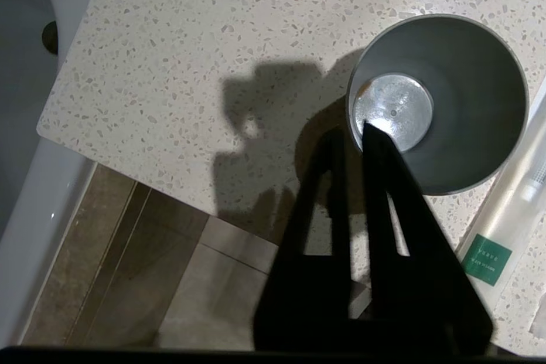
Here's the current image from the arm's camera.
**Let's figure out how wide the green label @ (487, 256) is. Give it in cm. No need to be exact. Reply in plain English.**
About 3 centimetres, judging by the image.

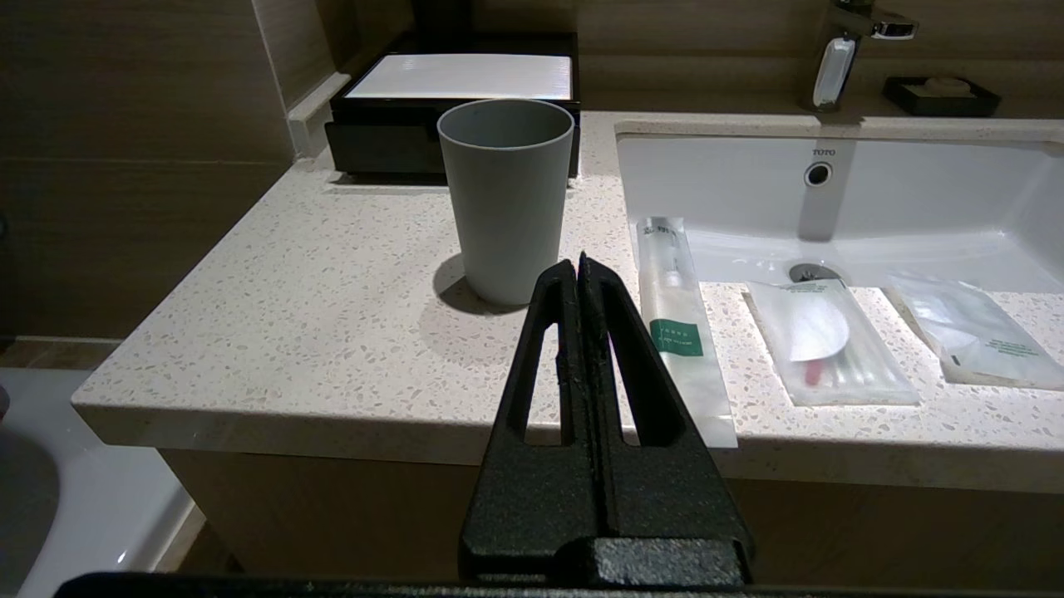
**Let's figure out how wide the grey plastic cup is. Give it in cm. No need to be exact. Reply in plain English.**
About 7 centimetres, judging by the image.

